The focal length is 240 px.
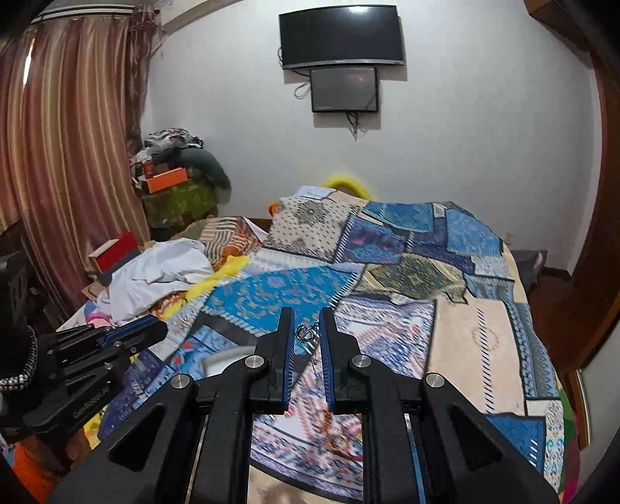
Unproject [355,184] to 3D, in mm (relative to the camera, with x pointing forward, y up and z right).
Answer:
(1467, 463, 346)

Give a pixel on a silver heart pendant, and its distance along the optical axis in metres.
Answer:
(304, 332), 0.363 metres

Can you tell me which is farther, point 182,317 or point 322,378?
point 182,317

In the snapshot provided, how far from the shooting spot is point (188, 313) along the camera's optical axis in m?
0.411

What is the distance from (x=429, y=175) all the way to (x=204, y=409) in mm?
1573

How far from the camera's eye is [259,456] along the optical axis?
0.164m

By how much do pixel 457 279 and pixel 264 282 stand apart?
42.7 cm

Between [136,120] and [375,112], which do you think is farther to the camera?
[136,120]

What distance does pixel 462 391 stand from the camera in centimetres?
20.5

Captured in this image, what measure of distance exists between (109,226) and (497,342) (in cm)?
211.3

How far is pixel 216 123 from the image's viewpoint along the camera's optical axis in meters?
1.529

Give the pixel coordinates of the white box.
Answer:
(223, 363)

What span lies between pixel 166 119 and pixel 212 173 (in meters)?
0.821

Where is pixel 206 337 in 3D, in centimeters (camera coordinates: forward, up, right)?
(35.2, -13.1, -15.4)

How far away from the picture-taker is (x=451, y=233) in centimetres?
66.2

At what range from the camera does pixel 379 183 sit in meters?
1.427

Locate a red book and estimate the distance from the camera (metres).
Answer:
(114, 252), 0.941 metres

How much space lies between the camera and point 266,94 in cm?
132.6

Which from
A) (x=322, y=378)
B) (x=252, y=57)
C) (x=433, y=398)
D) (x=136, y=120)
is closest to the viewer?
(x=433, y=398)

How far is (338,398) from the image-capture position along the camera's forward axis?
0.068 meters
